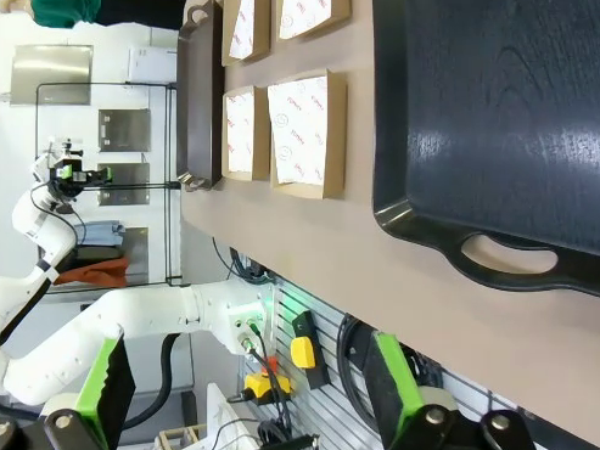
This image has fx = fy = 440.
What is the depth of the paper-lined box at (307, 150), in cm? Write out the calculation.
Real size ≈ 14.7 cm
Edges: (307, 74), (307, 197)
Apparent size = 197 - 74 = 123 px
Depth = focal length · real size / apparent size = 440 · 14.7 / 123 = 52.6 cm
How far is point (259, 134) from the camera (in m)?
0.657
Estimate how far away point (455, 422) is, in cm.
8.7
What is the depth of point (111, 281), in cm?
390.4
